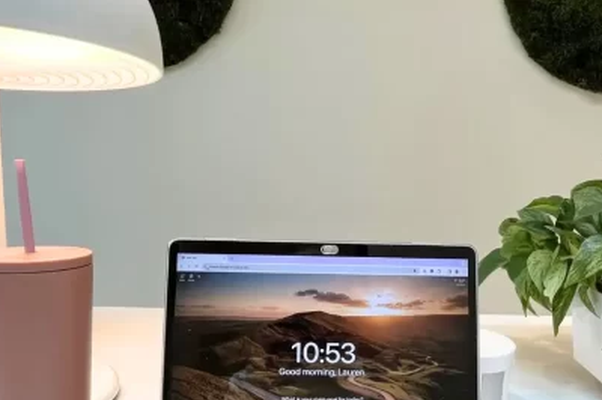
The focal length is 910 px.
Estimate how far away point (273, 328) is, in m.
0.857
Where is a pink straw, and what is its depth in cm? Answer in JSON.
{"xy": [26, 206], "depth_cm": 71.8}
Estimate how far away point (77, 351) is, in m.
0.713
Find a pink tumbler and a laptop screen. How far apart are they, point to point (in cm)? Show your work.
Pink tumbler: pixel (32, 382), depth ≈ 69.0 cm
Laptop screen: pixel (322, 354), depth ≈ 84.9 cm
Difference across the image ≈ 24.2 cm
Depth difference = 84.9 - 69.0 = 15.9 cm
Total distance = √(difference across the image² + depth difference²) = √(24.2² + 15.9²) = 29.0 cm
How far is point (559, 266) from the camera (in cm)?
97.2
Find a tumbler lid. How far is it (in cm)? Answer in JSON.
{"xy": [27, 260], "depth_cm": 68.0}
